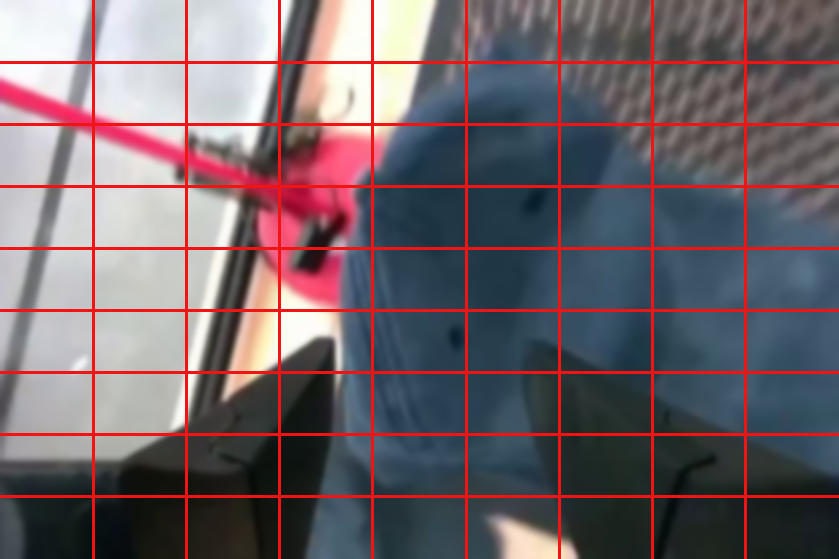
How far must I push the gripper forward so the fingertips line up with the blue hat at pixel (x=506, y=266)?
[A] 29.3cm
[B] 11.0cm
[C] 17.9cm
B
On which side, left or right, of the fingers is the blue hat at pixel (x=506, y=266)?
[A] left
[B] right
B
